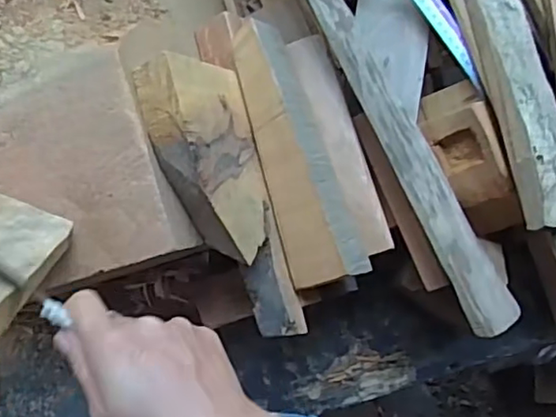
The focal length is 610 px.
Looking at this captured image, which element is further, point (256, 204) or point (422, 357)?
point (422, 357)

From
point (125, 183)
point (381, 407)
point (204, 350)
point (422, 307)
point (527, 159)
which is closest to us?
point (204, 350)

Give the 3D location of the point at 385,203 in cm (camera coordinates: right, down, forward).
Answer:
(10.4, -0.5, 58.6)

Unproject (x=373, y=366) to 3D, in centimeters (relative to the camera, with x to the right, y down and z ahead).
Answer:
(10.4, 17.3, 66.6)

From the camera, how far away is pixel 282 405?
2.098 feet

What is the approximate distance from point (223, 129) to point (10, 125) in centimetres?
16.9

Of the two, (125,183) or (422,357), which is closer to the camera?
(125,183)

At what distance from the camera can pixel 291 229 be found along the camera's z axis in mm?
535

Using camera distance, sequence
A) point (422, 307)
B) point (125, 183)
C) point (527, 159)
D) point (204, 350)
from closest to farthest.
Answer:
point (204, 350) < point (125, 183) < point (527, 159) < point (422, 307)

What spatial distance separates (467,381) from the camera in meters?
1.328

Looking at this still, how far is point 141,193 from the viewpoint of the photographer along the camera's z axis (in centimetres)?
48.3

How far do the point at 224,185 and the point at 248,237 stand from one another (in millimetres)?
47

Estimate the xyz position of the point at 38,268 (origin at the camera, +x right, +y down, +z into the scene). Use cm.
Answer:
(-15.8, 3.9, 39.6)

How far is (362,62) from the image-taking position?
0.570 metres

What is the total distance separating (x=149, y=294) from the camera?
0.629m

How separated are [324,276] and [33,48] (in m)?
0.303

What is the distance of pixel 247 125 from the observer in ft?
1.813

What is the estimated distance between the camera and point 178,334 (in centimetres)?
35.0

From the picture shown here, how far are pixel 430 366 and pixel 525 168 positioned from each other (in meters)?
0.243

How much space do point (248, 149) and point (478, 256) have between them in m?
0.244

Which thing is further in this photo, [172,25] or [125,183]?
[172,25]

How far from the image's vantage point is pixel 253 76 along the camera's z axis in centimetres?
55.3

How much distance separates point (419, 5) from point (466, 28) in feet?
0.177
